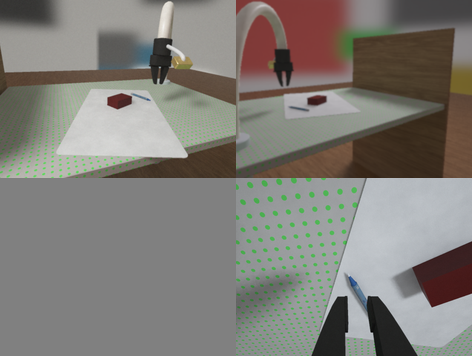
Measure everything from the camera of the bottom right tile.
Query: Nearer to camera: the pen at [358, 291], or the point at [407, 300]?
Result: The pen at [358, 291]
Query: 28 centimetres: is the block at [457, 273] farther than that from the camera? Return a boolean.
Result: False
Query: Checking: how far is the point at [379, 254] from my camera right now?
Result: Around 22.4 centimetres
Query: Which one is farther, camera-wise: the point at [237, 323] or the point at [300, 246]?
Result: The point at [237, 323]
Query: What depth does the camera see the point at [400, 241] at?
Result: Around 21.4 centimetres
